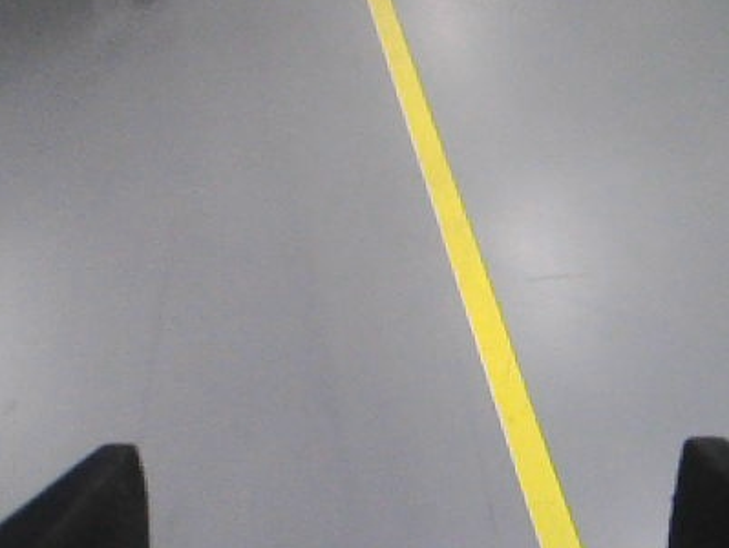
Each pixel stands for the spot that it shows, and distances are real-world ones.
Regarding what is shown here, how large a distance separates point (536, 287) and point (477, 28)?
73.1 centimetres

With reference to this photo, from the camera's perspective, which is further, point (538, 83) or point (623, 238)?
point (538, 83)

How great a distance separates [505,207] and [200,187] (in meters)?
0.554

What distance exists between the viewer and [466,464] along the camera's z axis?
49.40 inches

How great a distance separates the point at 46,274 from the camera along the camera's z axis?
1.552m

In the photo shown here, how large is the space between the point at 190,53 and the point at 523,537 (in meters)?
1.251

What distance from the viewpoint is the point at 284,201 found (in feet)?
5.327

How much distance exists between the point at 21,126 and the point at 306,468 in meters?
0.977

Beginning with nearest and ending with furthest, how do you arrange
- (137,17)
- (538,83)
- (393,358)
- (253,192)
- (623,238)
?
(393,358) < (623,238) < (253,192) < (538,83) < (137,17)

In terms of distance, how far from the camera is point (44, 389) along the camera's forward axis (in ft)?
4.587

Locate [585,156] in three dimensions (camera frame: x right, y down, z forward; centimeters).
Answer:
(40.8, -21.8, 164.8)

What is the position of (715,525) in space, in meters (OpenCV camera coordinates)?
(0.037, 0.026, 0.093)

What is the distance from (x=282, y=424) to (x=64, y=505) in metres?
1.202

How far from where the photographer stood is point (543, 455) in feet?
4.113

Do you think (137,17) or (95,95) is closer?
(95,95)

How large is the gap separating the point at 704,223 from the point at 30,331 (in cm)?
112.3

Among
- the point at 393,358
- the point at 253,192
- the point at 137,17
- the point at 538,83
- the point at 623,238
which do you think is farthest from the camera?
the point at 137,17

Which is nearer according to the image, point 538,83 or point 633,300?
point 633,300

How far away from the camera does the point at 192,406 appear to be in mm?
1356

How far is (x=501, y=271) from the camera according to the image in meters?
1.480

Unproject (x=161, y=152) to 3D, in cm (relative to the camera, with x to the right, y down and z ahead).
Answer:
(-38.1, -23.0, 173.6)

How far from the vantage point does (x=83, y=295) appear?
4.977ft

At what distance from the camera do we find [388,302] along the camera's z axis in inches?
57.36
